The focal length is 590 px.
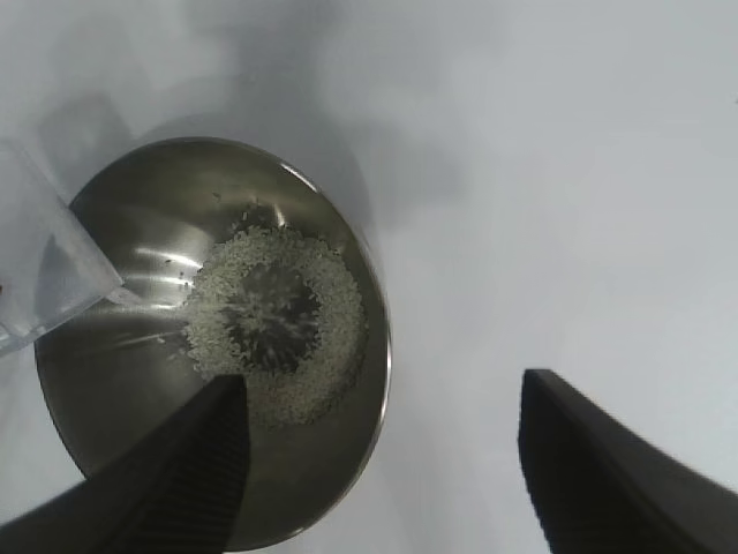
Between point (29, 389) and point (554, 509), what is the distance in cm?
43.8

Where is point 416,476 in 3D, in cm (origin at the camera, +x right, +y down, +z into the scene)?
(2.7, 13.0, 36.4)

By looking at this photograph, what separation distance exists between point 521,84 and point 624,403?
19.4 centimetres

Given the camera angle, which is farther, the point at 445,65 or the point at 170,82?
the point at 170,82

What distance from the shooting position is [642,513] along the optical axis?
0.072 meters

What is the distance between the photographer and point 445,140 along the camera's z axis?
0.365 m

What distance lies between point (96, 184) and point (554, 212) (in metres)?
0.260

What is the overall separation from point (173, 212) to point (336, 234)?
0.103 metres

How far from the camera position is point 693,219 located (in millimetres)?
329

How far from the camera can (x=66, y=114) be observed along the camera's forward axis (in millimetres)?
435

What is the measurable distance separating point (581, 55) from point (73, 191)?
0.355 m

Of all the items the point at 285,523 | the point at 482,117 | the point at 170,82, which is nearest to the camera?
the point at 285,523

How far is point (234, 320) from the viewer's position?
387 millimetres

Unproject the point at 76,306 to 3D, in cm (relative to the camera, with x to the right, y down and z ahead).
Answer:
(-17.0, 2.4, 34.2)

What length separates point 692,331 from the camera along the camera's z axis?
32.8 centimetres

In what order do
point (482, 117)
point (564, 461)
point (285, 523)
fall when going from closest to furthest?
1. point (564, 461)
2. point (285, 523)
3. point (482, 117)

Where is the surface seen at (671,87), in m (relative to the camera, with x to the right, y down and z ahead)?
(0.167, -0.099, 0.334)

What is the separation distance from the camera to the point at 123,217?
0.353 meters

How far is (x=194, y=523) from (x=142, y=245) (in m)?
0.305

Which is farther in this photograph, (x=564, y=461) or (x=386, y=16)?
(x=386, y=16)

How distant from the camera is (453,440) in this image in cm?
35.9

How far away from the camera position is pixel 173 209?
1.213ft
